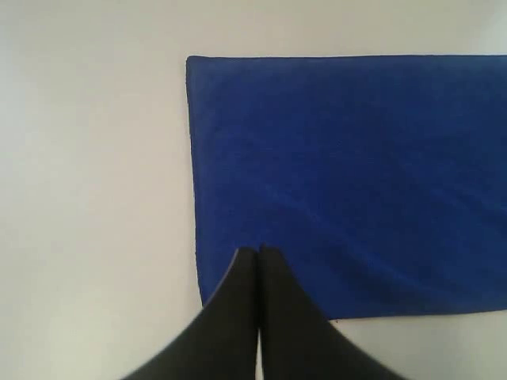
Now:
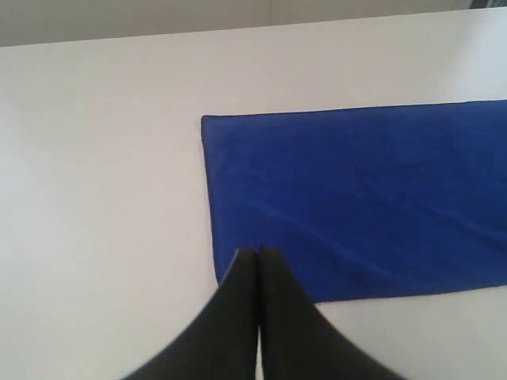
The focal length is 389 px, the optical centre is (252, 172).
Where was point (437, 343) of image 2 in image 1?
out of view
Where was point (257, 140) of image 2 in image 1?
[257, 95]
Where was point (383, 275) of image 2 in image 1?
[409, 286]
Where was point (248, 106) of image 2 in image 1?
[247, 47]
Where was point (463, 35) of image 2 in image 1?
out of view
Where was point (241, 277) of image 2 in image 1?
on the gripper
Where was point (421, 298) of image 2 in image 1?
[453, 317]
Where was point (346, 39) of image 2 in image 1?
out of view
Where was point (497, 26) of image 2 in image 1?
out of view
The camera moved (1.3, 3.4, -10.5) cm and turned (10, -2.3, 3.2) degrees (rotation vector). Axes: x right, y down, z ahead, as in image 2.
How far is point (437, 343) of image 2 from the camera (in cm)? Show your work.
Same point in image 1: out of view, so can't triangulate
Depth: about 35.6 cm
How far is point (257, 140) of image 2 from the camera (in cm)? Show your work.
Same point in image 1: (257, 95)
Lens distortion: small
Corrected for the turn = (257, 95) rotated by (-10, 2.3, -3.2) degrees = (270, 163)
Shift in y = 163 - 140 = 23 px
Pixels from centre = 163 - 172 = -9 px
Depth = (focal length * move down - pixels from centre * move ahead) / shift = (389 * 3.4 - (-9) * (-10.5)) / 23 = (1322.6 - 94.5) / 23 = 1228.1 / 23 = 53.4 cm
